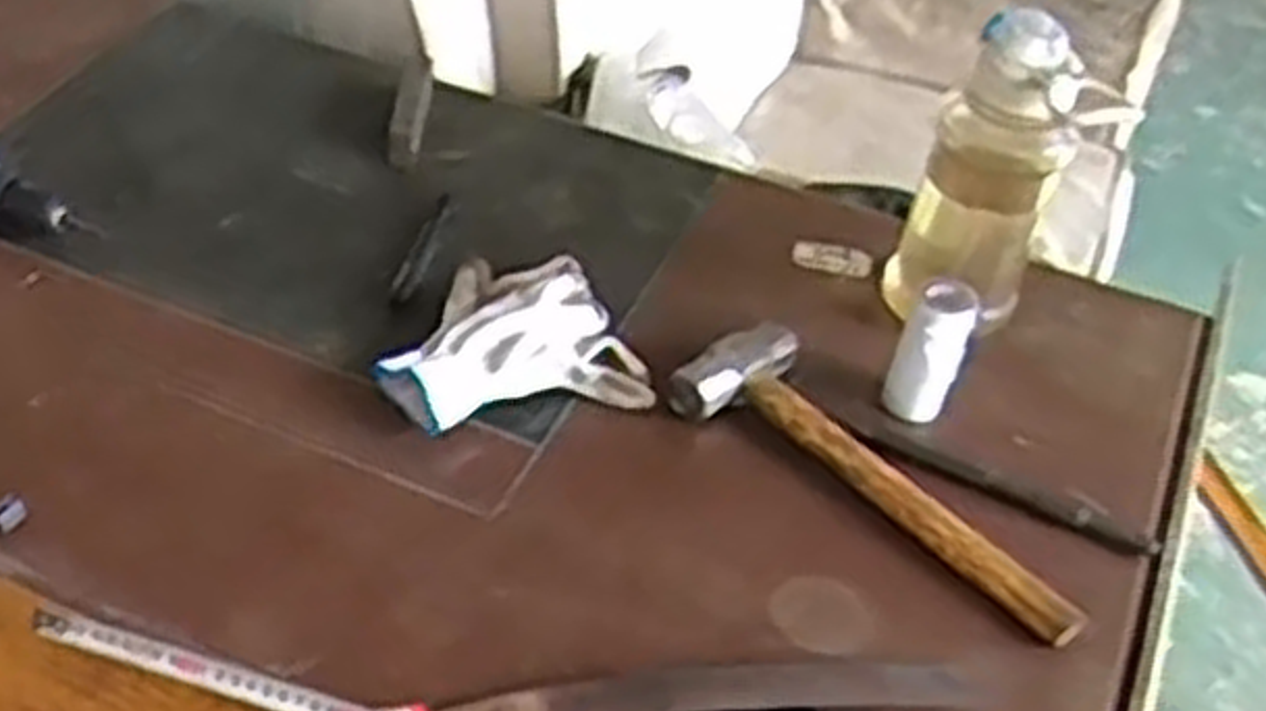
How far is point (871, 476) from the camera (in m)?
1.030
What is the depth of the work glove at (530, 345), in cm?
112.1
